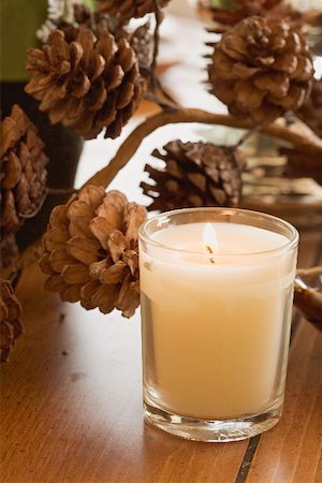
The real-world width of the glass candle holder at column 215, row 320 is close to 48 mm.
Edge to edge, the large pine cone at column 94, row 250 spans 44 mm.
In the real world, the longest dimension of the glass candle holder at column 215, row 320 is about 76 mm.
The glass candle holder at column 215, row 320 appears at a camera distance of 446 mm.
